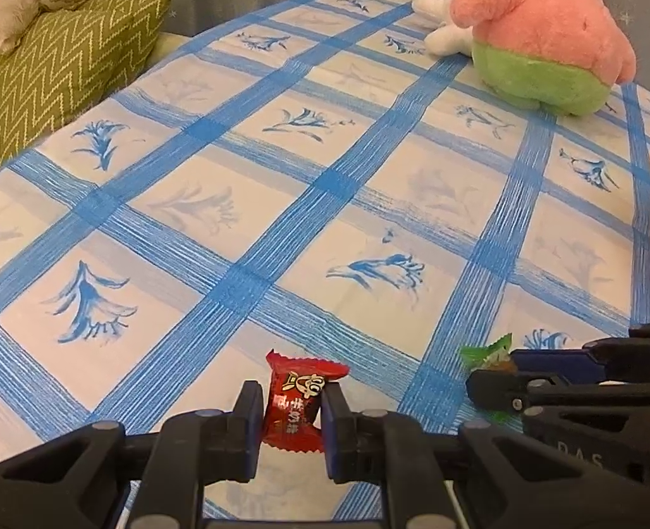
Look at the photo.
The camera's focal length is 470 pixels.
how much further is pixel 248,40 than pixel 463,451 from the cam 14.9 in more distance.
how much further is pixel 380,15 than pixel 272,484 from the cam 15.3 in more distance.
how much further is pixel 159,417 than pixel 335,409 from the cam 3.1 in more distance.
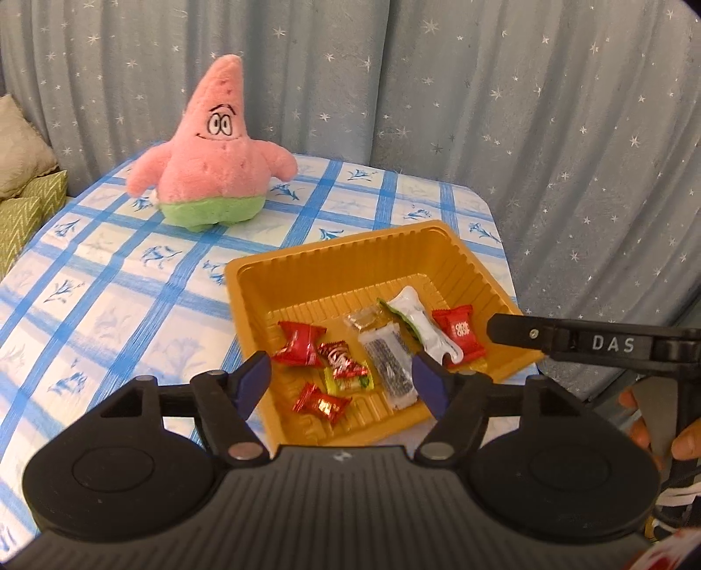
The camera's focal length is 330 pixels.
how much further is pixel 291,16 than pixel 323,291 from the cam 6.4 in more distance.
how much further is pixel 494,117 than pixel 147,383 from the cam 19.3 in more distance.
how much further is pixel 310,335 than pixel 560,407 from the cam 9.4 in more distance.
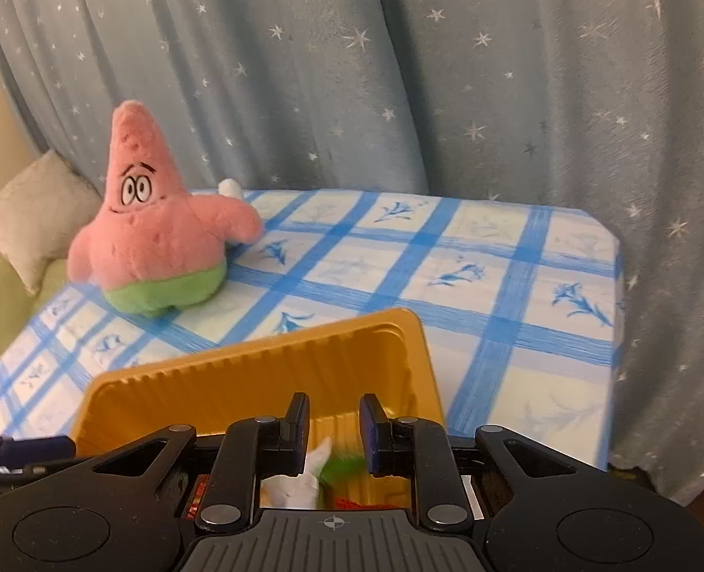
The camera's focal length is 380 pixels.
how much further is pixel 628,435 than pixel 289,46 from the cam 4.5 in more distance.
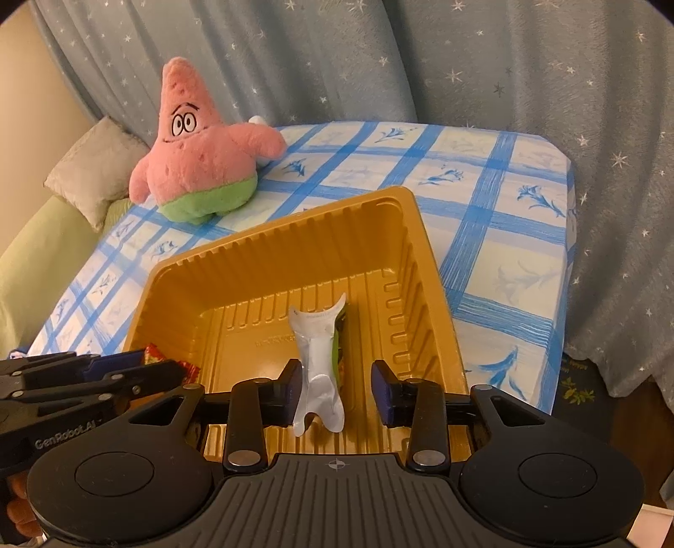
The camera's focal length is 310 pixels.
how much further is pixel 243,94 than pixel 545,181 from the cam 13.8 in more distance.
